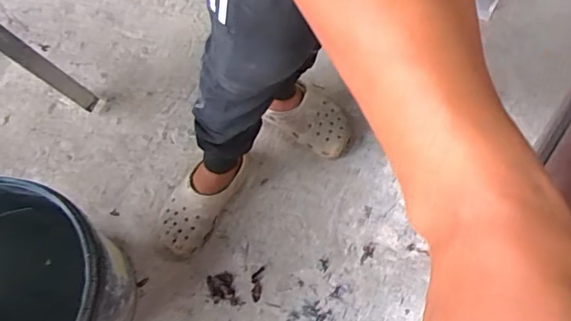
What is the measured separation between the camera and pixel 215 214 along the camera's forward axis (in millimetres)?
991

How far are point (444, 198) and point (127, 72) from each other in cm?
105.1

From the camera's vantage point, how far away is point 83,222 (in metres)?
0.722

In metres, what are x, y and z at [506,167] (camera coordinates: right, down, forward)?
(0.084, 0.003, 0.196)

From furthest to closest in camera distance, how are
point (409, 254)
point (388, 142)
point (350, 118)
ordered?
point (350, 118), point (409, 254), point (388, 142)

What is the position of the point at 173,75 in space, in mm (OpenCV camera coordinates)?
(-249, -187, 1140)

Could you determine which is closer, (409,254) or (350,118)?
(409,254)

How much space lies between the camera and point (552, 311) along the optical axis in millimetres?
162

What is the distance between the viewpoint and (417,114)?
0.214m

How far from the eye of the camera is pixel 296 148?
109.2cm

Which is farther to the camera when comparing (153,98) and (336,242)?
(153,98)

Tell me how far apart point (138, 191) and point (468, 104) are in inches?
36.45

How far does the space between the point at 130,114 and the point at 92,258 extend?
48.3cm

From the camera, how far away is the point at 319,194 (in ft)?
3.447

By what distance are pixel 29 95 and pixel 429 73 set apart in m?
1.108

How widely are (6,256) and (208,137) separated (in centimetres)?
37.4

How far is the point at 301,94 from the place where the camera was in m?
1.048

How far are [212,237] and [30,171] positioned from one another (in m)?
0.411

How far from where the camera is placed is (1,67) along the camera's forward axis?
1.138 meters

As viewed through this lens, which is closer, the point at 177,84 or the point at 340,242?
the point at 340,242

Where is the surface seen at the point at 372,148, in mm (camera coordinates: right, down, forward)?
(188, -25, 1101)

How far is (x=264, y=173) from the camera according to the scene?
106.8 cm

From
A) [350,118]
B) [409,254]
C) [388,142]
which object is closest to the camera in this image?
[388,142]
